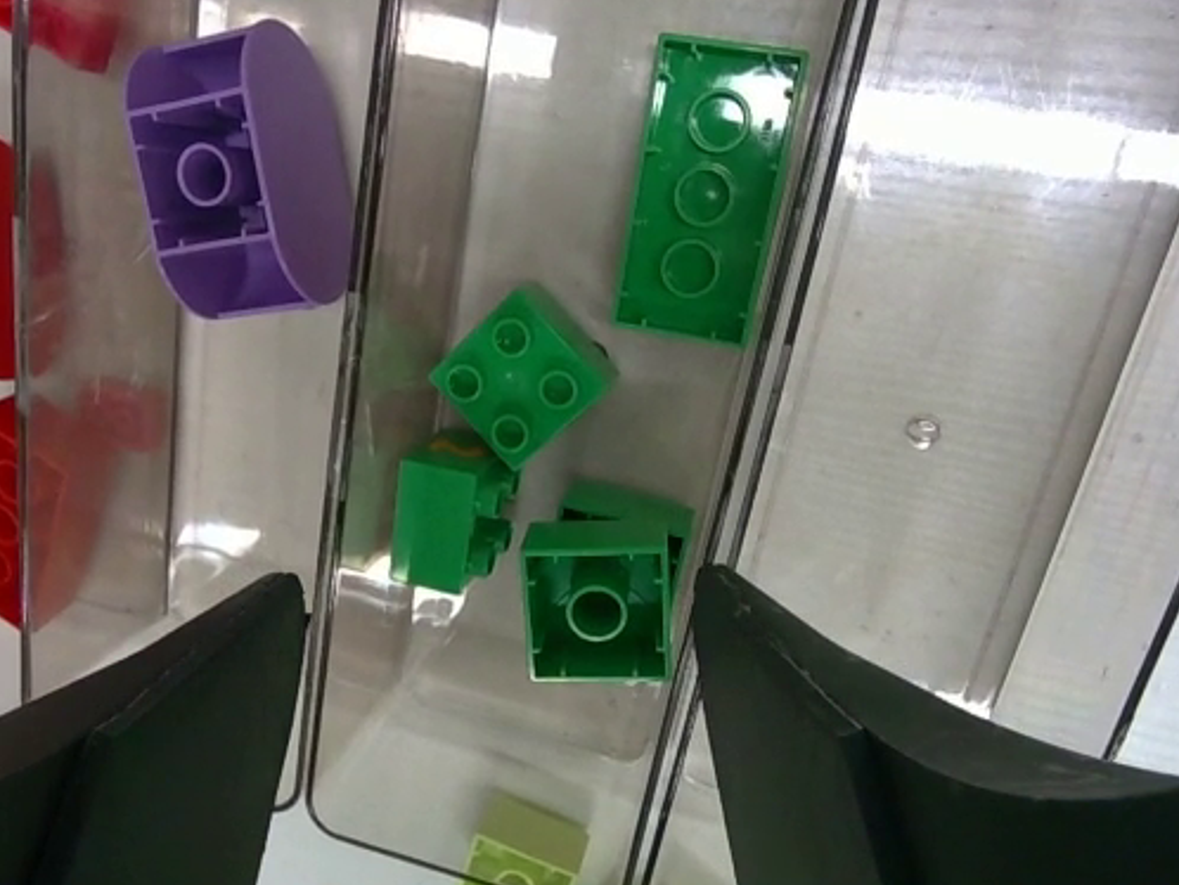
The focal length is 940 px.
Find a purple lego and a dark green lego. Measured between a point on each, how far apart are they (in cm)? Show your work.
Purple lego: pixel (228, 112), depth ≈ 19.7 cm
Dark green lego: pixel (723, 107), depth ≈ 20.1 cm
Offset in the image plane ≈ 10.6 cm
Depth offset = 20.1 − 19.7 = 0.4 cm
Distance = √(offset in the image plane² + depth offset²) = √(10.6² + 0.4²) = 10.6 cm
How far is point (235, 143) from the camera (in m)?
0.203
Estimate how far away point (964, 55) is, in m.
0.197
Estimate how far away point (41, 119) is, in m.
0.195
